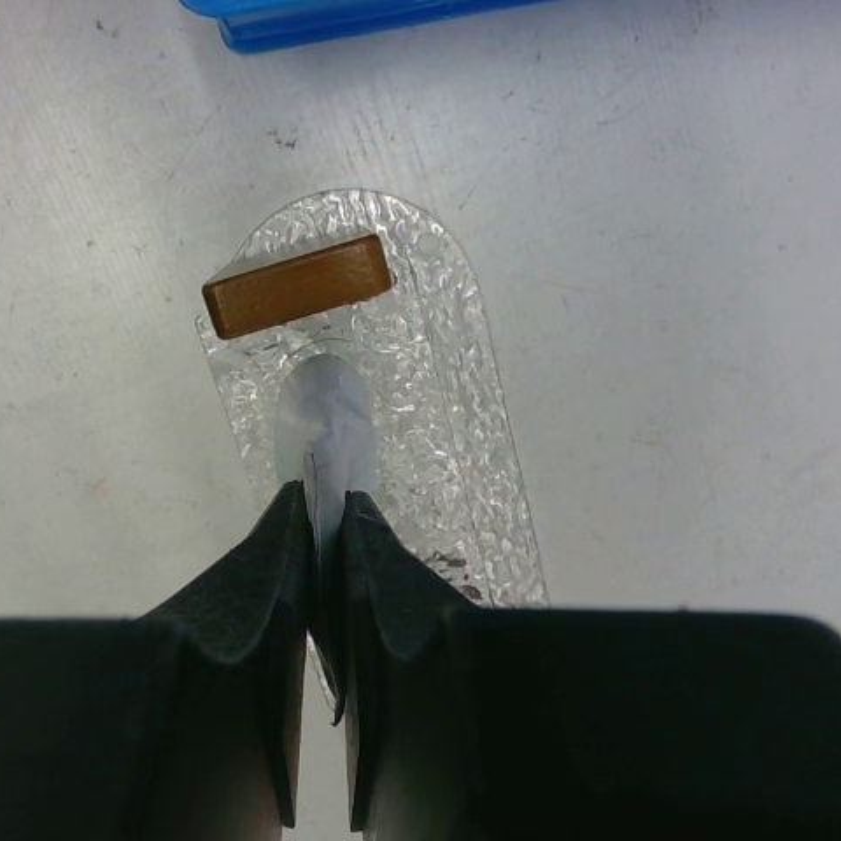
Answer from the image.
Input: Would you mind estimating how wide the brown block is? I need it in millimeters. Roughly is fine.
Output: 19
Input: Need to know how long the brown block is before moving on. I need it in millimeters. Roughly is fine.
Output: 59
Input: What is the depth value of the brown block? I need it in millimeters. Roughly is fine.
Output: 217
